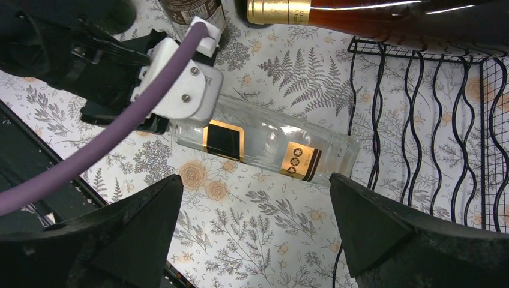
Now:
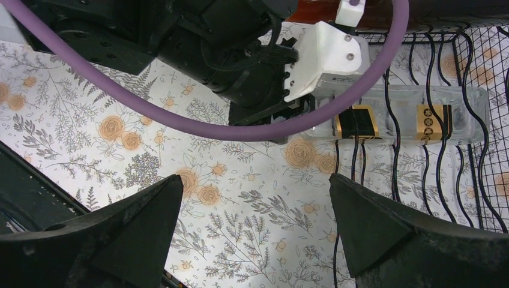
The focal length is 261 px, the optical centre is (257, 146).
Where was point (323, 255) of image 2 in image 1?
[323, 263]
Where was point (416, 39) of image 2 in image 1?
[444, 57]
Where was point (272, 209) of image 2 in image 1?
[279, 211]
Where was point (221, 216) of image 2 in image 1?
[226, 213]
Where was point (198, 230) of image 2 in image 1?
[202, 223]
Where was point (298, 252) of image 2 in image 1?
[299, 257]
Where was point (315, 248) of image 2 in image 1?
[317, 255]
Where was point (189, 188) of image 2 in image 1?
[197, 181]
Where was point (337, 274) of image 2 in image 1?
[335, 283]
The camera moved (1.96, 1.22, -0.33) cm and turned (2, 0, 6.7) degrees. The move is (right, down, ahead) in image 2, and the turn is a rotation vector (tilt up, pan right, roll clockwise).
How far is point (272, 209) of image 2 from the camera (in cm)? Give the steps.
Match in image 1: (279, 211)
Lens distortion: small
Without the rotation = (279, 211) rotated by (-2, 0, -6.7) degrees = (287, 218)
Shift in x = 287 − 272 = 15 px
Pixels from centre = 287 − 257 = 30 px
Depth = (focal length × move right − pixels from centre × move ahead) ÷ shift = (261 × 1.96 − 30 × (-0.33)) ÷ 15 = (511.56 − (-9.9)) ÷ 15 = 521.46 ÷ 15 = 34.8 cm
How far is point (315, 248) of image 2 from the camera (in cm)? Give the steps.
Match in image 1: (317, 255)
Lens distortion: small
Without the rotation = (317, 255) rotated by (-2, 0, -6.7) degrees = (331, 258)
Shift in x = 331 − 315 = 16 px
Pixels from centre = 331 − 257 = 74 px
Depth = (focal length × move right − pixels from centre × move ahead) ÷ shift = (261 × 1.96 − 74 × (-0.33)) ÷ 16 = (511.56 − (-24.42)) ÷ 16 = 535.98 ÷ 16 = 33.5 cm
